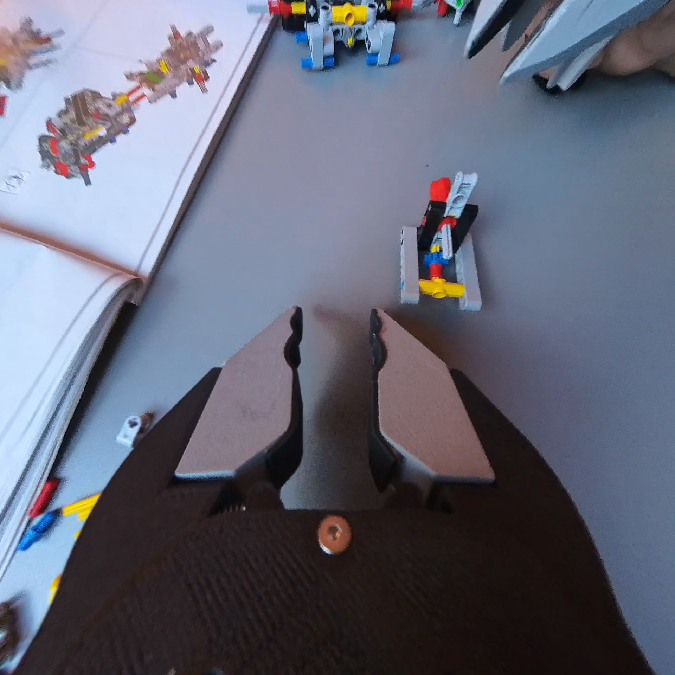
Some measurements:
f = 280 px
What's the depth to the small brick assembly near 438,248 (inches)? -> Estimated at 6.3 inches.
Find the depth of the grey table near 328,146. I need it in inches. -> The grey table near 328,146 sits about 7.5 inches away.
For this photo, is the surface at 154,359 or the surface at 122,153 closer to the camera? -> Should be the surface at 154,359.
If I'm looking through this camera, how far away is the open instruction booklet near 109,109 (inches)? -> Close to 7.4 inches.
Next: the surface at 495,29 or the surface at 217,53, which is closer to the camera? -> The surface at 495,29, by the look of it.
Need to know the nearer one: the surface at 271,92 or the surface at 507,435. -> The surface at 507,435 is in front.
